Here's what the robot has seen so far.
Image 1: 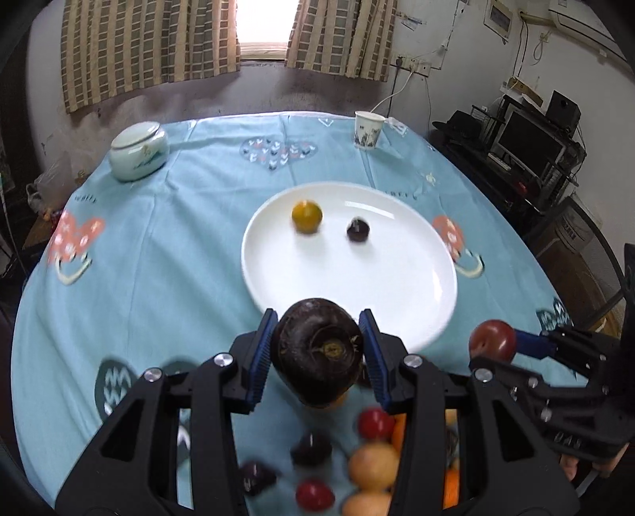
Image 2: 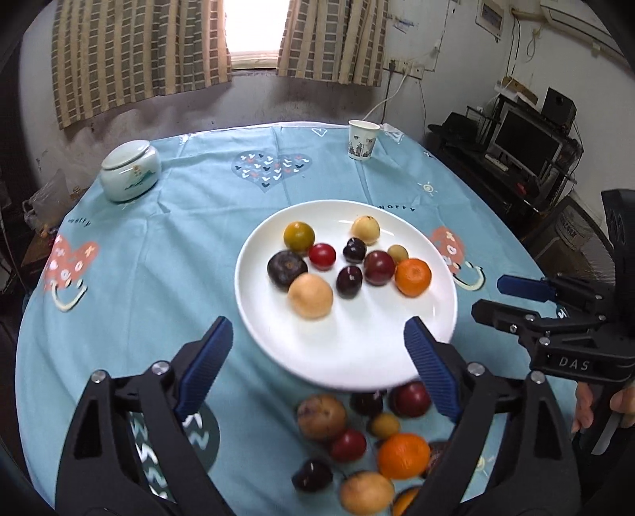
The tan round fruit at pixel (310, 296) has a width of 49 mm.
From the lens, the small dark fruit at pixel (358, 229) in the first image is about 306 mm away.
